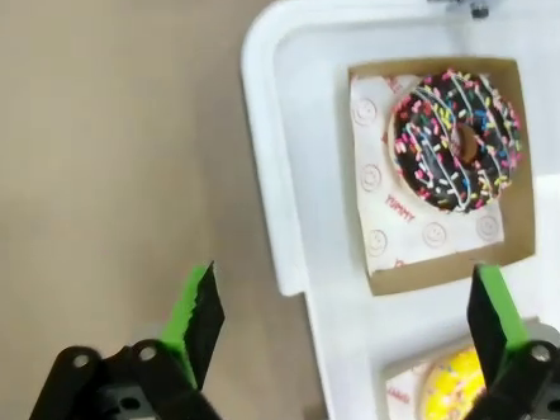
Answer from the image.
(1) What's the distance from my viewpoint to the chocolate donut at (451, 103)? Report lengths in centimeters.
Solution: Roughly 28.1 cm.
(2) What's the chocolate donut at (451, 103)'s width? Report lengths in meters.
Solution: That'd be about 0.088 m.
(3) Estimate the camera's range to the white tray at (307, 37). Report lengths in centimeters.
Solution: Looks like 28.7 cm.
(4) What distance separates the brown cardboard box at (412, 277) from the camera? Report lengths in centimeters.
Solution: I'd say 29.1 cm.
